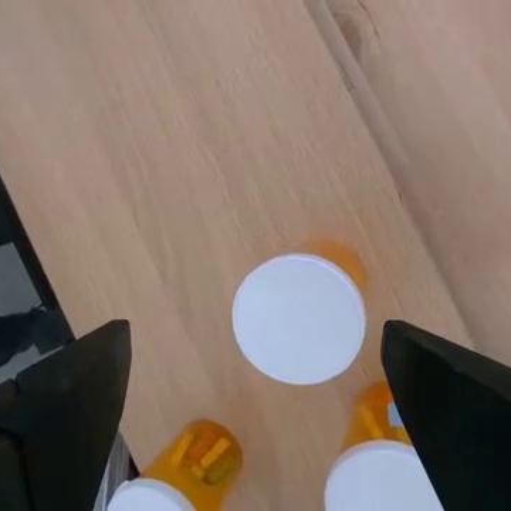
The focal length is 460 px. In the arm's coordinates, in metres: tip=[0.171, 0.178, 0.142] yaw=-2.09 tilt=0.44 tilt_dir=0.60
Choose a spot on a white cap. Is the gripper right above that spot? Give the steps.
White cap: pixel (298, 300)
Spot straight below the gripper: (305, 292)
Error right in the image ≈ -0.002 m
Error up in the image ≈ -0.002 m
Image right, in the arm's axes = (cos(yaw), sin(yaw)) = (cos(-2.09), sin(-2.09)) = (-0.496, -0.868)
Image up, in the arm's axes = (-sin(yaw), cos(yaw)) = (0.868, -0.496)
Move = error right × image right + error up × image up = -0.002 × (-0.496, -0.868) + (-0.002) × (0.868, -0.496) = (-0.001, 0.003) m
Target = tip + move = (0.171, 0.178) + (-0.001, 0.003) = (0.170, 0.181) m
Length of the move = √((-0.001)² + 0.003²) = 0.003 m
Lined up (within 0.02 m)? 0.003 < 0.02, so yes
